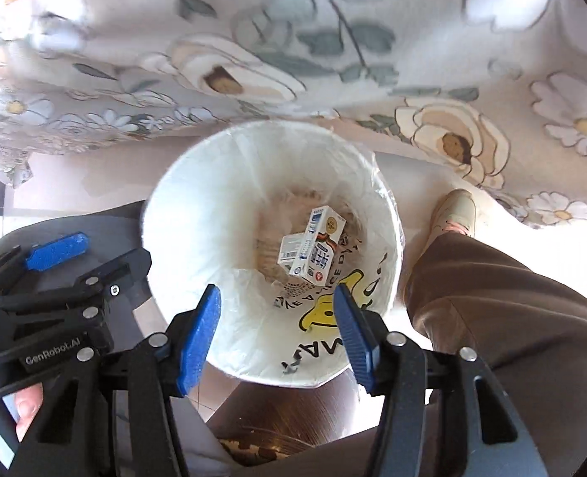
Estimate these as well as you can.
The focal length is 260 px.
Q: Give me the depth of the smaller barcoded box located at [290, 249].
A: roughly 0.416 m
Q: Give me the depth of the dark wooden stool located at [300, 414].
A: roughly 0.296 m
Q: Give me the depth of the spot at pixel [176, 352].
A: roughly 0.071 m
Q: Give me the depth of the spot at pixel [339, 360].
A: roughly 0.222 m
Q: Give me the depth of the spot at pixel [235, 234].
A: roughly 0.385 m
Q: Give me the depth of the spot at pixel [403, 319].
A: roughly 0.476 m
